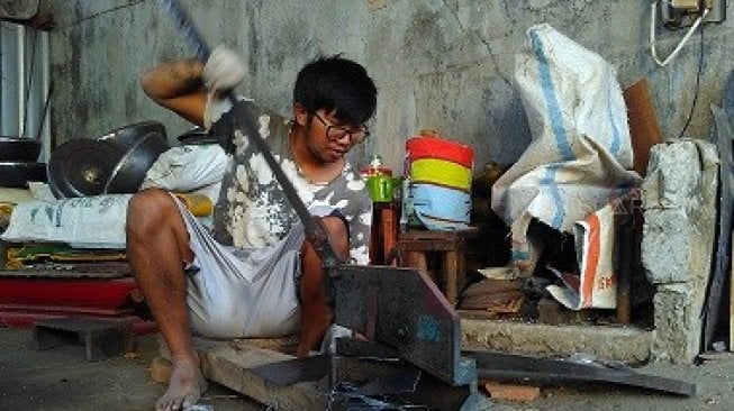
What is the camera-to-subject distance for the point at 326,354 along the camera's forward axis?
2.61 meters

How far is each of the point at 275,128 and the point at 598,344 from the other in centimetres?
161

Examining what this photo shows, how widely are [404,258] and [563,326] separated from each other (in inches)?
40.7

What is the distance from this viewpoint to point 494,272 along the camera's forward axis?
369 centimetres

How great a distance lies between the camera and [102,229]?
5297 mm

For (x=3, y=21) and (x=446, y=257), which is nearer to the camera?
(x=446, y=257)

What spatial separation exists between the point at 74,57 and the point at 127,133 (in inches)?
97.3

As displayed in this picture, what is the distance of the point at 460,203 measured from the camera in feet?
13.0

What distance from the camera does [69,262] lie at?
18.0 feet

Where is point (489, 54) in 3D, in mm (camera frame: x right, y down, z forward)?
(762, -940, 4523)

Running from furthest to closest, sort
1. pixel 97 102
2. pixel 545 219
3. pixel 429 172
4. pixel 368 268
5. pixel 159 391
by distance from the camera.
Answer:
pixel 97 102 → pixel 429 172 → pixel 545 219 → pixel 159 391 → pixel 368 268

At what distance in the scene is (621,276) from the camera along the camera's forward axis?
3137mm

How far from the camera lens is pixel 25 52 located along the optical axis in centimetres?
871

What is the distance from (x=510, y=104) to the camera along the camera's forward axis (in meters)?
4.42

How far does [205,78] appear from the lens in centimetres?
263

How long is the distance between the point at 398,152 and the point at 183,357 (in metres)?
2.73

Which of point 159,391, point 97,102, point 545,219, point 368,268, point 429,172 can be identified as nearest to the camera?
point 368,268

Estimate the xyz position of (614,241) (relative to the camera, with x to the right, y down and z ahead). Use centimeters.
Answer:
(108, 16, 317)

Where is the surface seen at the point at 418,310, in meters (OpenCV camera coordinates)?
(0.13, 0.27, 1.83)

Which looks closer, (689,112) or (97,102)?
(689,112)

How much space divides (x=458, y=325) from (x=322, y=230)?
77cm

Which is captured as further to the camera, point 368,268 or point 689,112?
point 689,112

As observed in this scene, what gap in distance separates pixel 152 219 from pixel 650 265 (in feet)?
6.41
